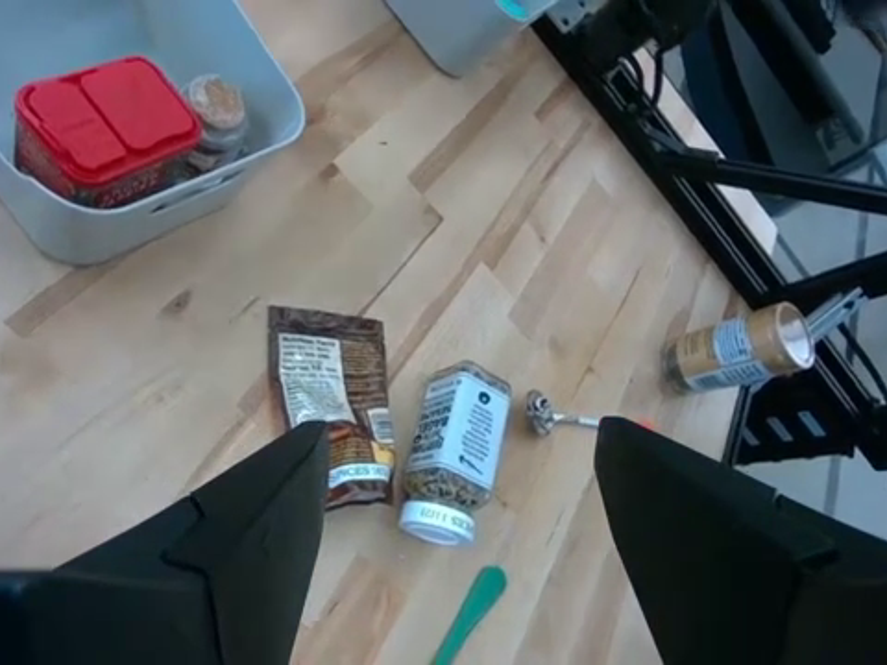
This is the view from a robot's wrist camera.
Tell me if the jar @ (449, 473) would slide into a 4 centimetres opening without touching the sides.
no

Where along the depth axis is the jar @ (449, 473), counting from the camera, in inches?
It's roughly 13.7 inches from the lens.

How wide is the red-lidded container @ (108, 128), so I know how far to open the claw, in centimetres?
I'd estimate 7.6 centimetres.

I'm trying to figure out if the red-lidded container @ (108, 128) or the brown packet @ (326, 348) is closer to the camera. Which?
the red-lidded container

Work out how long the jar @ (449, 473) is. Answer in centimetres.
About 11.0 centimetres, I think.

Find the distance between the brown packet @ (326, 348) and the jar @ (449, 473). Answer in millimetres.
Around 107 millimetres, point to point.

